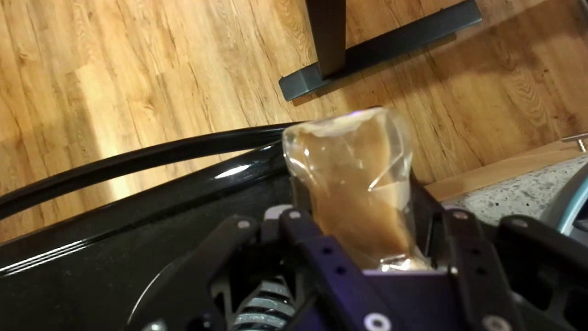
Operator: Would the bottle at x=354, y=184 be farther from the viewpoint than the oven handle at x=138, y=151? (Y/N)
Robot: N
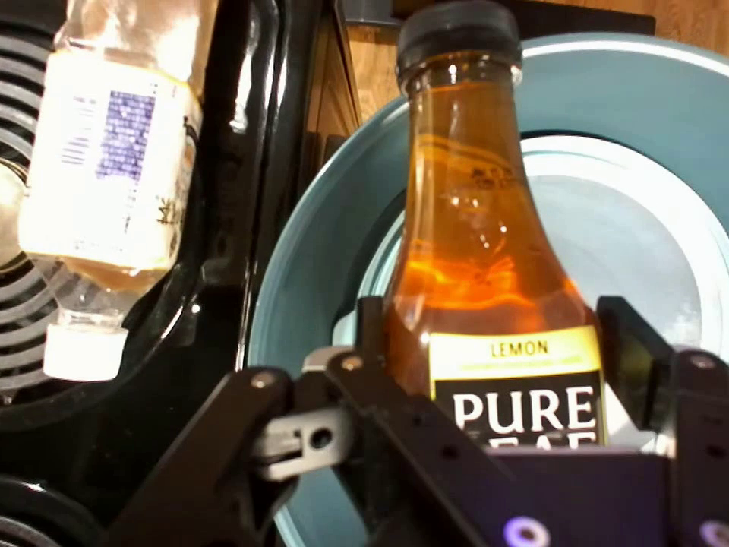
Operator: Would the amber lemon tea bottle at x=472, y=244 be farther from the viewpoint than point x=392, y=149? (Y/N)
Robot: N
